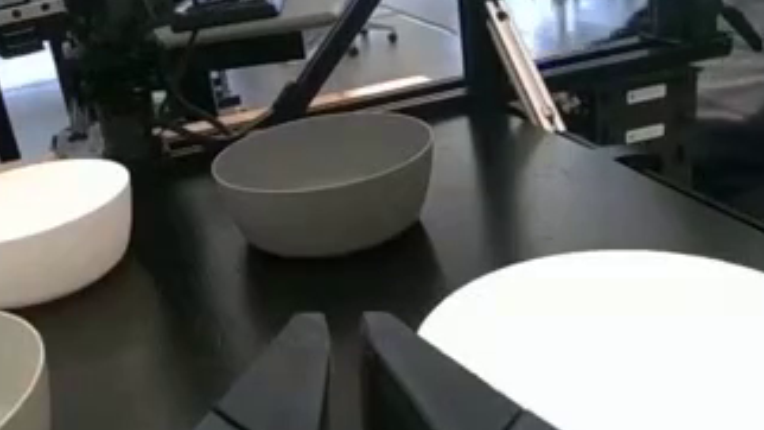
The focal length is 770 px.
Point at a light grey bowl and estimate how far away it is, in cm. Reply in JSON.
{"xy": [354, 198], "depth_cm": 49.9}
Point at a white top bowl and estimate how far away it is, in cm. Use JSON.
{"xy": [682, 357], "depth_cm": 32.2}
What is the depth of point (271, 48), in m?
1.13
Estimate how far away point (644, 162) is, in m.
0.62
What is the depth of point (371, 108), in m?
0.82
